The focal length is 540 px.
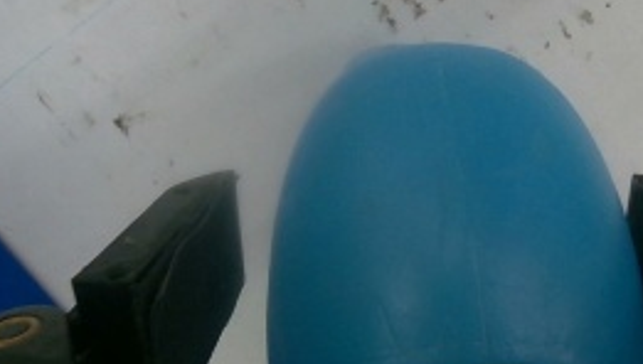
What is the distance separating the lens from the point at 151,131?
0.754 ft

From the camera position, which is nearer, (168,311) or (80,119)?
(168,311)

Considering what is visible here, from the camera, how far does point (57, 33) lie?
0.223m

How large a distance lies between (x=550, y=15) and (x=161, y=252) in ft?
0.623

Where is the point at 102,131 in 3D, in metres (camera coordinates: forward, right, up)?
(0.231, -0.090, 0.021)

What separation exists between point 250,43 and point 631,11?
6.15 inches

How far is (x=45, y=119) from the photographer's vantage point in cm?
23.2

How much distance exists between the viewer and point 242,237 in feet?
0.781

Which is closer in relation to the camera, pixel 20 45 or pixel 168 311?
pixel 168 311

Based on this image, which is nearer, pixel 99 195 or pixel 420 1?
pixel 420 1

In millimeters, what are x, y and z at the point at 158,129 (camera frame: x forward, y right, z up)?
(229, -67, 22)

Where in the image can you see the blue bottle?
(452, 242)

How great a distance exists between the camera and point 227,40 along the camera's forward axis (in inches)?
8.61

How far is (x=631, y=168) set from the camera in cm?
21.9

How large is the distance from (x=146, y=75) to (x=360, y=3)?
0.092m

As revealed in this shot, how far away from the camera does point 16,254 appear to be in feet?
0.807

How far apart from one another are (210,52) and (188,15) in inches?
0.65

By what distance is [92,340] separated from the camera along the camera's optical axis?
71mm
